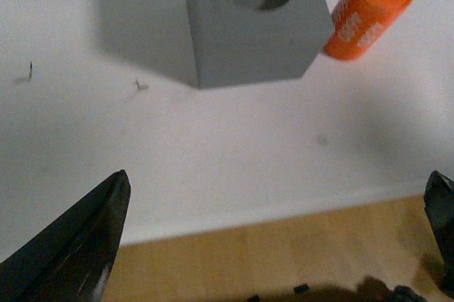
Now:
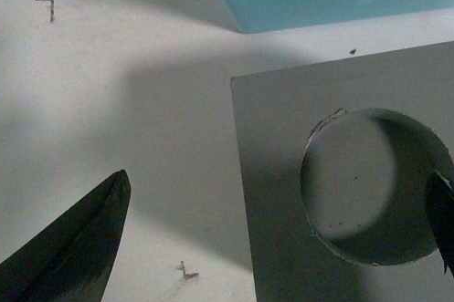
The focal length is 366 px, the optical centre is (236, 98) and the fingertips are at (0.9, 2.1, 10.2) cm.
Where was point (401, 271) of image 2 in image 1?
[272, 11]
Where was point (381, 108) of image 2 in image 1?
out of view
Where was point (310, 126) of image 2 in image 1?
out of view
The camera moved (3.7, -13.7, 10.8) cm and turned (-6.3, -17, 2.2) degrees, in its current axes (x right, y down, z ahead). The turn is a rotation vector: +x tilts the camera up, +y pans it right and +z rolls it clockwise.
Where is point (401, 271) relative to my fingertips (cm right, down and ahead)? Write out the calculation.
In image 1: (272, 11)
Lens distortion: small
Corrected for the turn = (272, 11) rotated by (6.3, 17, -2.2) degrees = (387, -46)
Shift in y = -46 - 271 = -317 px
Pixels from centre = -46 - 98 = -144 px
Depth = (focal length · move down - pixels from centre · move ahead) / shift = (366 · (-13.7) - (-144) · 10.8) / (-317) = (-5014.2 - (-1555.2)) / (-317) = -3459 / (-317) = 10.9 cm
Right of the camera = (x - centre x) · depth / focal length = (401 - 236) · 10.9 / 366 = 4.9 cm
Down from the camera = (y - centre y) · depth / focal length = (271 - 98) · 10.9 / 366 = 5.2 cm
From the fingertips = (right, down, depth) - fingertips = (4.9, 5.2, 10.9) - (0.9, 2.1, 10.2) = (4.0, 3.1, 0.7) cm
If I closed now, would that point be between the fingertips? no
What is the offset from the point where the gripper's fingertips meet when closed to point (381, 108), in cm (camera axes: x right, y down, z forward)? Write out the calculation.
In image 1: out of view, so can't triangulate
Estimated depth ≈ 12.4 cm
Right of the camera = (x - centre x) · depth / focal length = (381 - 236) · 12.4 / 366 = 4.9 cm
Down from the camera = (y - centre y) · depth / focal length = (108 - 98) · 12.4 / 366 = 0.3 cm
From the fingertips = (right, down, depth) - fingertips = (4.9, 0.3, 12.4) - (0.9, 2.1, 10.2) = (4.0, -1.8, 2.2) cm
If I closed now, would that point be between the fingertips? no
